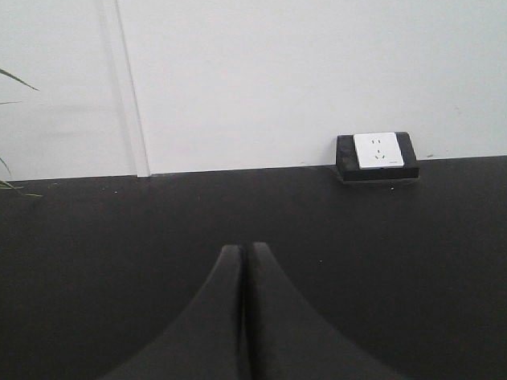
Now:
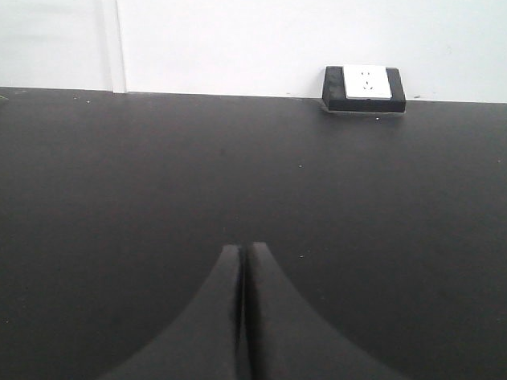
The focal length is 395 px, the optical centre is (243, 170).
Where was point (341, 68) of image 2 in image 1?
[351, 137]
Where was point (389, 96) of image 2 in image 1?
[401, 163]
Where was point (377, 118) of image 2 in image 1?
[391, 188]
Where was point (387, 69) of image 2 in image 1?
[397, 134]
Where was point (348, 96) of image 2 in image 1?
[361, 167]
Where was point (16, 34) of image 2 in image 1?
[46, 133]
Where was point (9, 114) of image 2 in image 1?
[45, 216]
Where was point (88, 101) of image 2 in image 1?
[116, 191]
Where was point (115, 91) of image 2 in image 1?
[139, 175]
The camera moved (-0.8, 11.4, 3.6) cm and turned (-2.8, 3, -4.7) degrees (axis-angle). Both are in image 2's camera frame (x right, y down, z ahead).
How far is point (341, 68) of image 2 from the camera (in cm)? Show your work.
Same point in image 1: (351, 137)
Lens distortion: small
Corrected for the turn = (351, 137) rotated by (2.8, -3, 4.7) degrees = (333, 126)
Shift in y = 126 − 68 = 58 px
Pixels from centre = 126 − 170 = -44 px
Depth = (focal length × move down − pixels from centre × move ahead) ÷ shift = (395 × 11.4 − (-44) × 3.6) ÷ 58 = (4503 − (-158.4)) ÷ 58 = 4661.4 ÷ 58 = 80.4 cm
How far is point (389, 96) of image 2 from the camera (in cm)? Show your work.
Same point in image 1: (401, 163)
Lens distortion: small
Corrected for the turn = (401, 163) rotated by (2.8, -3, 4.7) degrees = (379, 156)
Shift in y = 156 − 96 = 60 px
Pixels from centre = 156 − 170 = -14 px
Depth = (focal length × move down − pixels from centre × move ahead) ÷ shift = (395 × 11.4 − (-14) × 3.6) ÷ 60 = (4503 − (-50.4)) ÷ 60 = 4553.4 ÷ 60 = 75.9 cm
